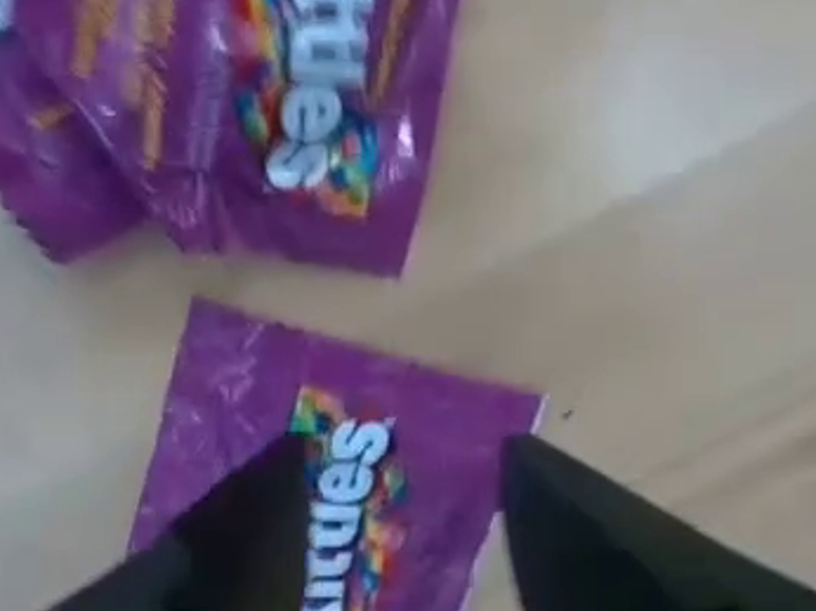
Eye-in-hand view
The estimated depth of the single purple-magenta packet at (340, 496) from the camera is 14.7 cm.
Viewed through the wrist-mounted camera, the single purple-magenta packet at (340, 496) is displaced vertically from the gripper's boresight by 2.3 cm down.
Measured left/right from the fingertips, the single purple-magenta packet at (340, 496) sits 1.1 cm to the left.
